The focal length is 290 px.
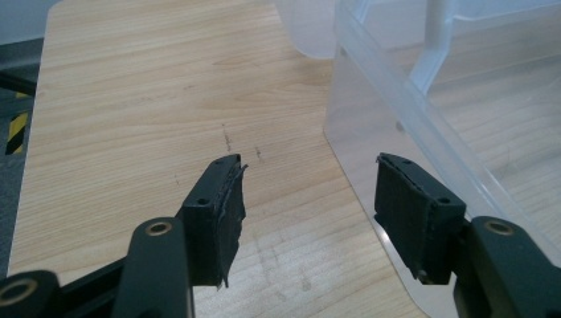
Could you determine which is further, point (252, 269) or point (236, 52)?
point (236, 52)

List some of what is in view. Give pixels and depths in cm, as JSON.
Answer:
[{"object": "box wall", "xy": [389, 107], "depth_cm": 13.1}]

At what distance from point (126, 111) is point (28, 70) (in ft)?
4.331

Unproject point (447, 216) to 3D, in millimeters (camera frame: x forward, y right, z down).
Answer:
(71, 41, 14)

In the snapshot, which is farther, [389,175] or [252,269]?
[252,269]

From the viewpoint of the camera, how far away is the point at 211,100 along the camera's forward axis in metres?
0.258

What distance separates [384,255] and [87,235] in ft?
0.633

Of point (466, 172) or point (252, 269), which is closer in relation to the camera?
point (466, 172)

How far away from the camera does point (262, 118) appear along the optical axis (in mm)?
246

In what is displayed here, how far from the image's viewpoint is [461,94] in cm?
26.4

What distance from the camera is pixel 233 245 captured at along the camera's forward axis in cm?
8.9

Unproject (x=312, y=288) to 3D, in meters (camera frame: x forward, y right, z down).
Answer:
(0.171, 0.019, 0.077)

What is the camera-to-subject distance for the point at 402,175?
8.5cm

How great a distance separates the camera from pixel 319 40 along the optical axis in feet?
0.992

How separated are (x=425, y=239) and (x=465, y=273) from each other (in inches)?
0.43

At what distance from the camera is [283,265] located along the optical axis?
0.178m

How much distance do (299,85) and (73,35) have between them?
0.254m

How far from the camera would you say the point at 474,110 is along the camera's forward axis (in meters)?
0.253
